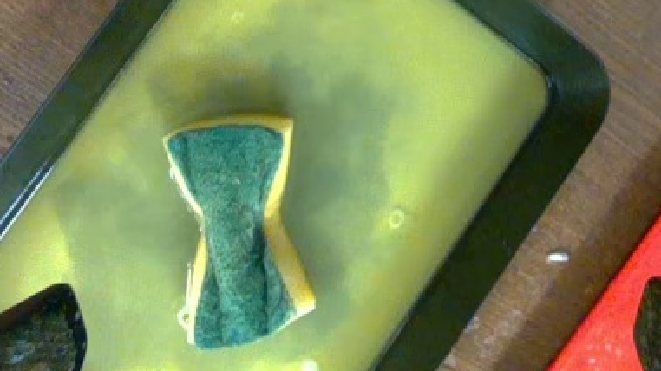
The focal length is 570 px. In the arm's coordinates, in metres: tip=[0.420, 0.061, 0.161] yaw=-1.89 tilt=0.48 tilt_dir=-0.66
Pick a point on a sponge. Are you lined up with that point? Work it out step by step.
Sponge: at (248, 293)
Spot straight below the gripper: (298, 184)
Gap right in the image ≈ -0.021 m
Gap up in the image ≈ -0.041 m
Image right, in the arm's axes = (cos(yaw), sin(yaw)) = (cos(-1.89), sin(-1.89)) = (-0.314, -0.949)
Image up, in the arm's axes = (-sin(yaw), cos(yaw)) = (0.949, -0.314)
Move = gap right * image right + gap up * image up = -0.021 * (-0.314, -0.949) + (-0.041) * (0.949, -0.314) = (-0.032, 0.033) m
Goal = tip + move = (0.420, 0.061) + (-0.032, 0.033) = (0.388, 0.094) m
Length of the move = sqrt((-0.032)^2 + 0.033^2) = 0.046 m
Lined up (within 0.02 m)? 0.046 >= 0.02, so no
